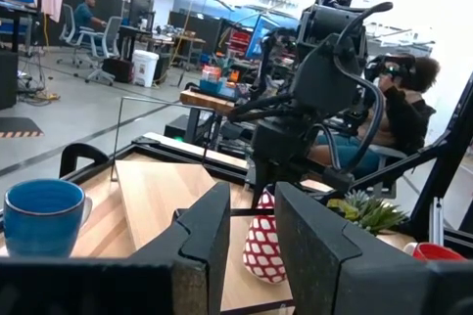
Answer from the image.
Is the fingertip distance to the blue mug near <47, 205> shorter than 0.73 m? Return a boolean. True
